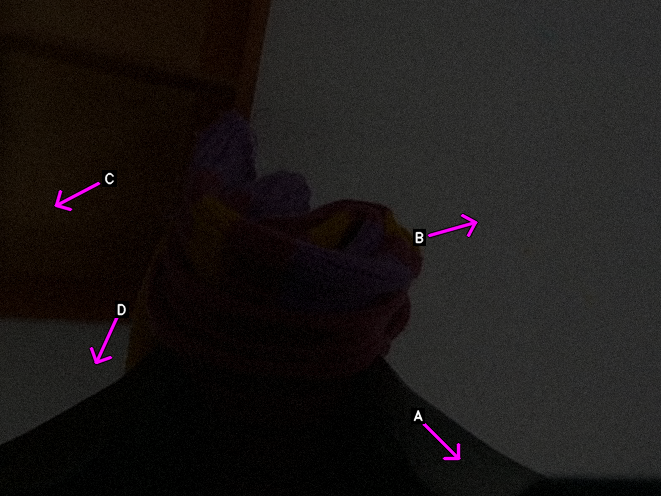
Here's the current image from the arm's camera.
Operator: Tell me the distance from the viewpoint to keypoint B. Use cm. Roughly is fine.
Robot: 37 centimetres
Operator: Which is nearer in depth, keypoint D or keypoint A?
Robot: Keypoint A
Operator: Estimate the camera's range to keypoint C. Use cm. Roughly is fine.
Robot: 25 centimetres
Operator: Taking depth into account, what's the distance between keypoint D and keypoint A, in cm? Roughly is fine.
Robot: 22 centimetres
